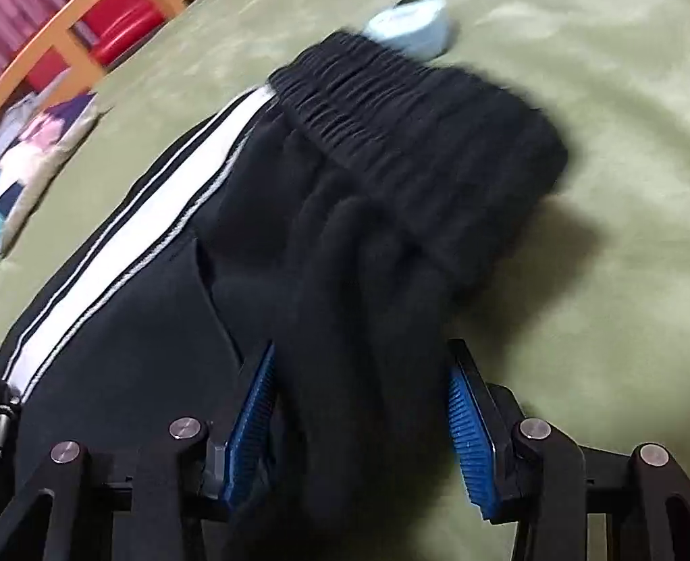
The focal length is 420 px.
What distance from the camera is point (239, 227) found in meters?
0.171

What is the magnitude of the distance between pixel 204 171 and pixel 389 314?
14.2 centimetres

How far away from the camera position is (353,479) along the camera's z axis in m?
0.103

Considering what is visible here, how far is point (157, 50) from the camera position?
730 mm

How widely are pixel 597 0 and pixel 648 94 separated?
0.111 meters

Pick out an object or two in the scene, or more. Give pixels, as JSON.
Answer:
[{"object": "pants", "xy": [352, 215]}]

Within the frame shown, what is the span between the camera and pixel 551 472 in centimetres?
6.3

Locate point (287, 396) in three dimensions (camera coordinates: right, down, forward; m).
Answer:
(-0.016, 0.032, 0.110)

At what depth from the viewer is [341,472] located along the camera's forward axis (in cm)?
10.4

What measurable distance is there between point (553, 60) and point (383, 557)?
23.4 centimetres

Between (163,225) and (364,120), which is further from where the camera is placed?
(163,225)

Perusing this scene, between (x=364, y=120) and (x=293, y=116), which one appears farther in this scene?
(x=293, y=116)

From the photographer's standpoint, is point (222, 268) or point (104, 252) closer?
point (222, 268)

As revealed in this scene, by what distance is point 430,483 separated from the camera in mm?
111

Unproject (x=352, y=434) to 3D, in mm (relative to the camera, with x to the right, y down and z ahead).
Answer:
(2, 40, 103)

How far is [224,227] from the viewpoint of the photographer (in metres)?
0.176

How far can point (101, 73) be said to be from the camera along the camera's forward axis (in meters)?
0.847

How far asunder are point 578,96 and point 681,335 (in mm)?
120
